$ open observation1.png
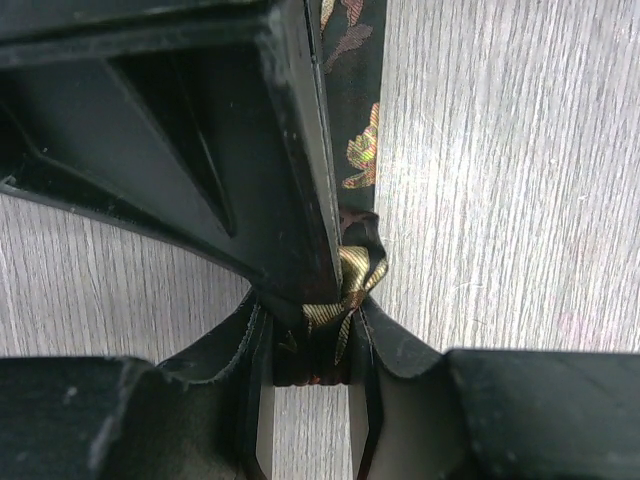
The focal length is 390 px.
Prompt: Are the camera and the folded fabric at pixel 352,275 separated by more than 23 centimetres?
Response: no

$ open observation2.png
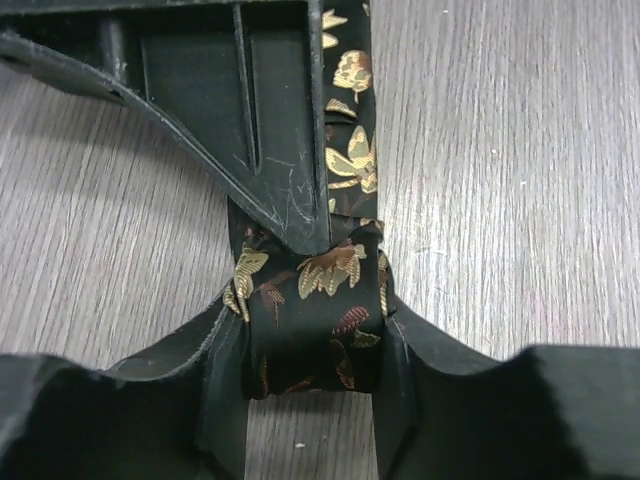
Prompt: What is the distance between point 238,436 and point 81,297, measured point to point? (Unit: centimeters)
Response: Looks like 9.1 centimetres.

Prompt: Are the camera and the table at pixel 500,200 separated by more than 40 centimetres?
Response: no

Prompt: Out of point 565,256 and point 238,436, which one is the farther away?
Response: point 565,256

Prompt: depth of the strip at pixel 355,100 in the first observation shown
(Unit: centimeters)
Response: About 13.5 centimetres.

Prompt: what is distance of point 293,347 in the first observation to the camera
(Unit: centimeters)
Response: Depth: 11.8 centimetres.

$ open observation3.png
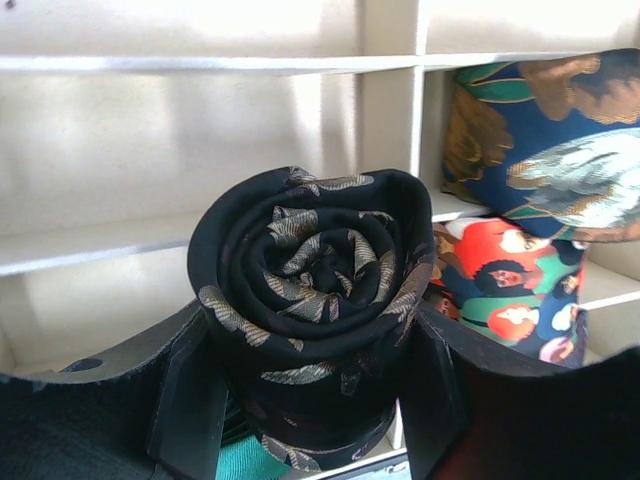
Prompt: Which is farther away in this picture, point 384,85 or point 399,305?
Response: Point 384,85 is farther.

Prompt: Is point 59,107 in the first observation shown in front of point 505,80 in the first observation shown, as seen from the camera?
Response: yes

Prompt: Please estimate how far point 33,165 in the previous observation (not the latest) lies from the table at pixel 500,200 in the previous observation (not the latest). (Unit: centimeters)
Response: Somewhere around 20.2 centimetres.

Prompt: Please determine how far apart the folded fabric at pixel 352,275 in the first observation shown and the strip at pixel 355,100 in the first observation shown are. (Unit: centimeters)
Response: It comes to 6.3 centimetres.

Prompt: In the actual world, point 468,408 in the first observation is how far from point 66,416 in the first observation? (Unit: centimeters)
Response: Around 3.4 centimetres, point to point.

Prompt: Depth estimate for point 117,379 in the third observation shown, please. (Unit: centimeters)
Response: Depth: 5.8 centimetres.

